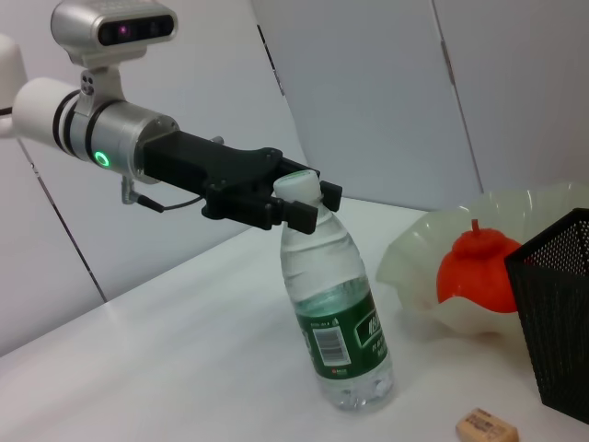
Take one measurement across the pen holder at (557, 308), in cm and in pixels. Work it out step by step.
True size ≈ 11.4 cm
Edges: (547, 228), (547, 405)
Apparent size = 405 - 228 = 177 px
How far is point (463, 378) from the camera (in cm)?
42.0
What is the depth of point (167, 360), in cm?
61.7
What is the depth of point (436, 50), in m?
0.602
